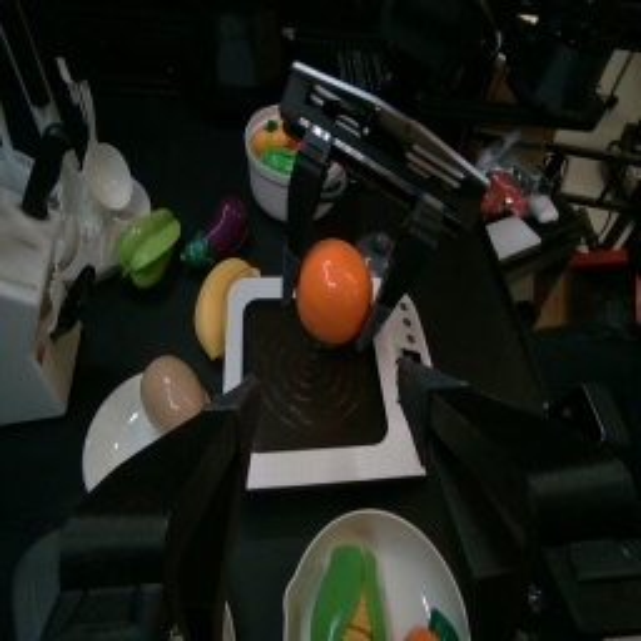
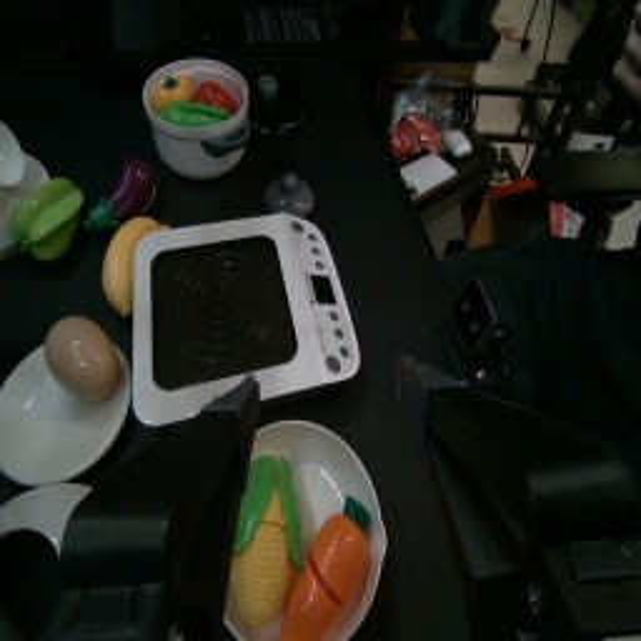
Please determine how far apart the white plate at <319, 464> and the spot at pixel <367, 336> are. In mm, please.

Just about 101 millimeters.

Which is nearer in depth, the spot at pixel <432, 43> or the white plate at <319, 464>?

Going with the white plate at <319, 464>.

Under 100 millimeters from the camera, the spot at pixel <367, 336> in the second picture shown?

no

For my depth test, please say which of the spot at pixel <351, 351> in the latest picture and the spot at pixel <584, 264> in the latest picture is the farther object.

The spot at pixel <584, 264> in the latest picture lies farther out.

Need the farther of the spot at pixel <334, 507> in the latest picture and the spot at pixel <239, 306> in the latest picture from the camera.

The spot at pixel <239, 306> in the latest picture is further away.

